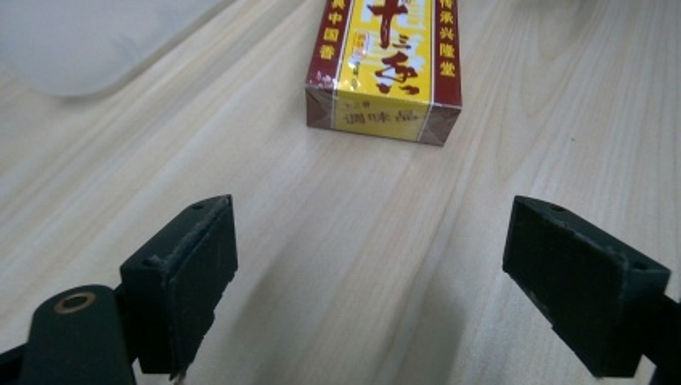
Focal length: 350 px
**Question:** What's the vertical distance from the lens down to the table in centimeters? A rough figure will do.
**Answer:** Around 12 cm

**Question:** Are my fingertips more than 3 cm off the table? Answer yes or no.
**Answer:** No

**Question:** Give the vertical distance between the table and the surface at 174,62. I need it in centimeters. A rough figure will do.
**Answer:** Around 0 cm

